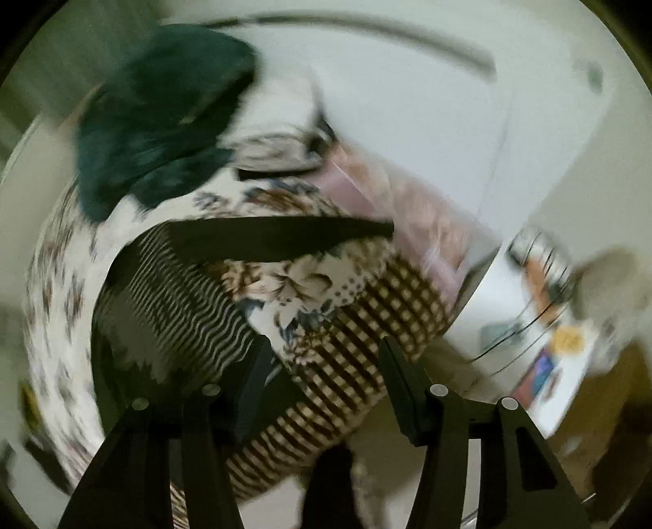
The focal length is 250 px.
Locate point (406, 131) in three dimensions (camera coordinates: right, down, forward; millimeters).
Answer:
(170, -303, 449)

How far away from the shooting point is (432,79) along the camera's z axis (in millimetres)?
311

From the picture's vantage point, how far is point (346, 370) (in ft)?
1.262

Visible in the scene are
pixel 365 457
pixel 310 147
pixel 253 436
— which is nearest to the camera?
pixel 253 436

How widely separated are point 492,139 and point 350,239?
0.329 m

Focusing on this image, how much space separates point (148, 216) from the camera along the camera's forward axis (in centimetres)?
55.5

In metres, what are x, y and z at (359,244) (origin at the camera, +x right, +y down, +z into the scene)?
(0.063, -0.055, 0.459)

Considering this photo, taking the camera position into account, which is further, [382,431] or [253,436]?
[382,431]

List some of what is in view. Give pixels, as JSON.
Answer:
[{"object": "white cabinet", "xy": [529, 325]}]

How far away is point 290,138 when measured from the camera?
470 mm

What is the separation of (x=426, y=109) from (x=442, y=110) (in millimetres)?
35

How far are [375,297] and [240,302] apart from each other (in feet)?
0.810

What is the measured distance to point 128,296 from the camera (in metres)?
0.478

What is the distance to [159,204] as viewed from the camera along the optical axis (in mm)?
562

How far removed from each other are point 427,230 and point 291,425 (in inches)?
17.72

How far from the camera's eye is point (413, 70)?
0.321 m

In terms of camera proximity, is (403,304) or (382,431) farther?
(382,431)

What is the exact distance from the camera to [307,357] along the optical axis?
40.2 centimetres
